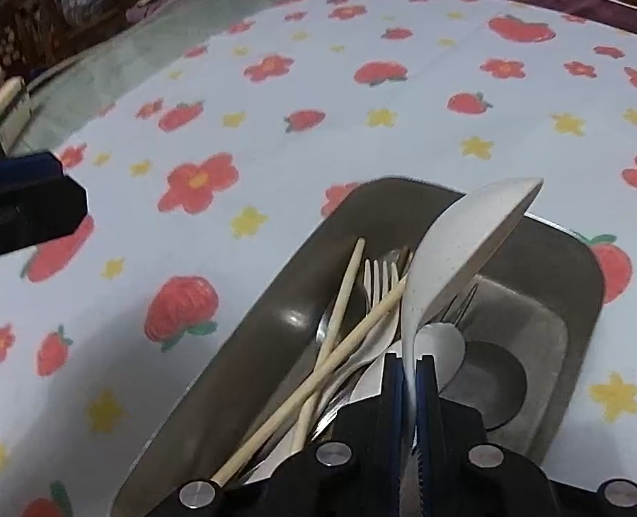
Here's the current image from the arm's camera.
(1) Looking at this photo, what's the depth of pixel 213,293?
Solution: ~10.0 inches
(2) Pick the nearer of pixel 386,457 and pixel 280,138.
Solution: pixel 386,457
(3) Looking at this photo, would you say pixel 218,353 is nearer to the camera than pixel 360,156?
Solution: yes
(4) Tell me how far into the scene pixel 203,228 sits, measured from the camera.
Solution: ~11.5 inches
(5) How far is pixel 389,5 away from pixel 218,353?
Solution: ~21.0 inches
